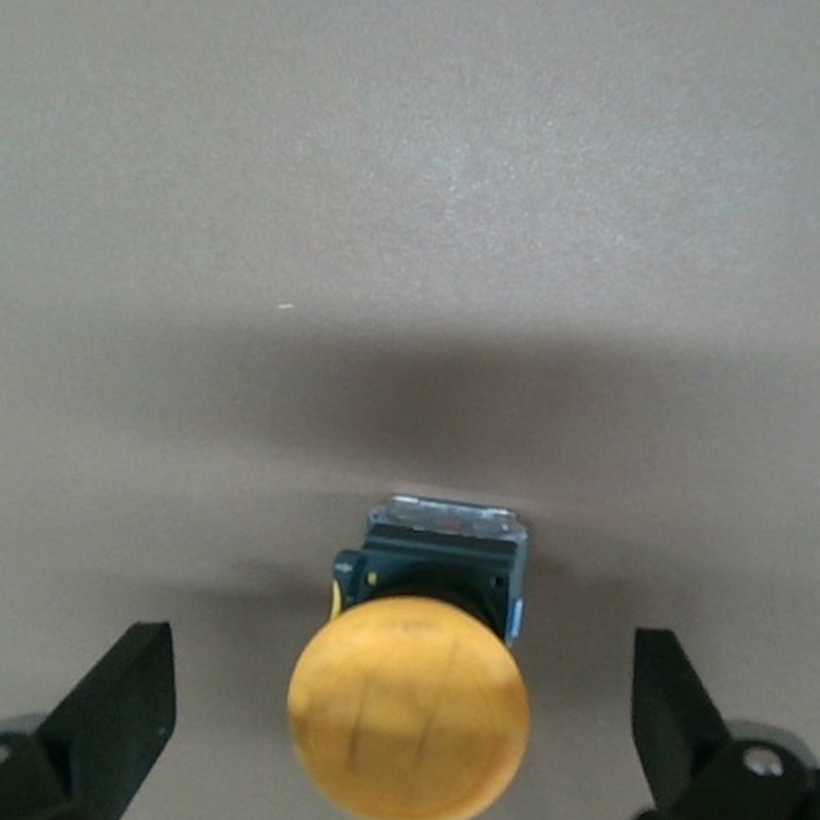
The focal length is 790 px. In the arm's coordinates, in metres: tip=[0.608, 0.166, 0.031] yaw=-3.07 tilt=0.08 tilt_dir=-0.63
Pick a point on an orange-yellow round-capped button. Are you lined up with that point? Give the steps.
Orange-yellow round-capped button: at (405, 699)
Where the gripper would land: (411, 648)
Error right in the picture ≈ 0.004 m
Error up in the picture ≈ 0.010 m (as if seen from straight overhead; perspective puts the point's pixel below the landing spot)
Picture right, in the arm's axes = (cos(yaw), sin(yaw)) = (cos(-3.07), sin(-3.07)) = (-0.997, -0.072)
Picture up, in the arm's axes = (-sin(yaw), cos(yaw)) = (0.072, -0.997)
Move = error right * picture right + error up * picture up = 0.004 * (-0.997, -0.072) + 0.010 * (0.072, -0.997) = (-0.003, -0.010) m
Target = tip + move = (0.608, 0.166) + (-0.003, -0.010) = (0.605, 0.156) m
Length of the move = sqrt((-0.003)^2 + (-0.010)^2) = 0.010 m
Lined up (within 0.02 m)? 0.010 < 0.02, so yes
